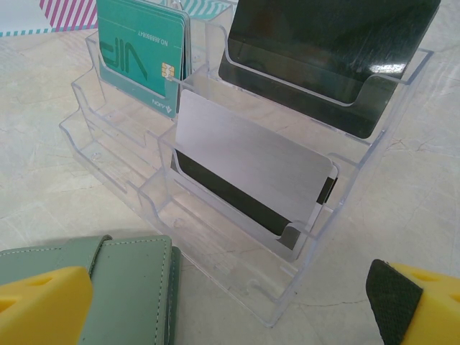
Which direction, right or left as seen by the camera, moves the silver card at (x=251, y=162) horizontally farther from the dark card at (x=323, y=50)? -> Left.
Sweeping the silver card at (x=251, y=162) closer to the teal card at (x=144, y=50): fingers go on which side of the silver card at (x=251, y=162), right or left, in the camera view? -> Right.
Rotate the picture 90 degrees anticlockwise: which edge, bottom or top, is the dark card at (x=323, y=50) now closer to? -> Top.
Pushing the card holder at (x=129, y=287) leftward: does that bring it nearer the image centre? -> No.
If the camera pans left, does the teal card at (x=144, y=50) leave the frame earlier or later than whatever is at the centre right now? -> Later.
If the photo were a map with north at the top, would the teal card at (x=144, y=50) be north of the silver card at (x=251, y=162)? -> Yes.
